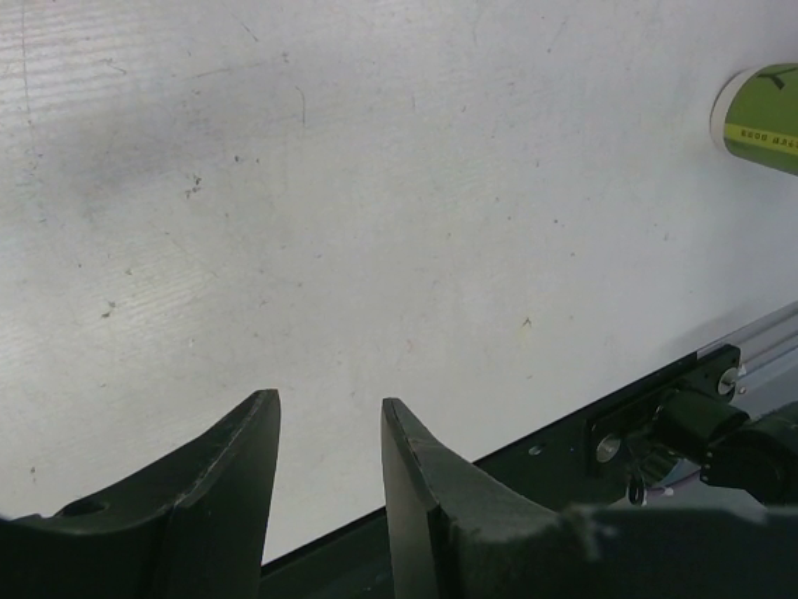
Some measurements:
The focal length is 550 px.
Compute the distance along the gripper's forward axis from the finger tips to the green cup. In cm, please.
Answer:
29.8
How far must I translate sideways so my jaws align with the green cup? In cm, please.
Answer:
29.3 right
